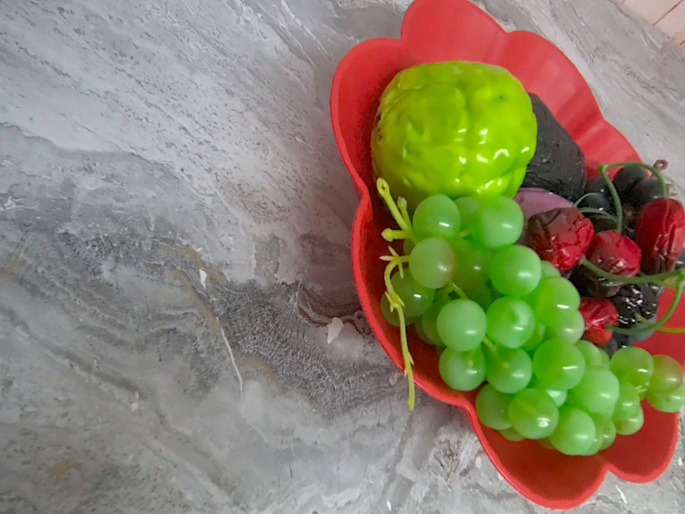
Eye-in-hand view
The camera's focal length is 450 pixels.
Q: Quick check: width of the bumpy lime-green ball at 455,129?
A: about 71 mm
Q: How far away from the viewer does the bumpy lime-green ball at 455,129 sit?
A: about 184 mm
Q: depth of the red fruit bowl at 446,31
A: about 238 mm
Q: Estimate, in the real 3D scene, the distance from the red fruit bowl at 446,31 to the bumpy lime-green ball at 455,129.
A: about 89 mm
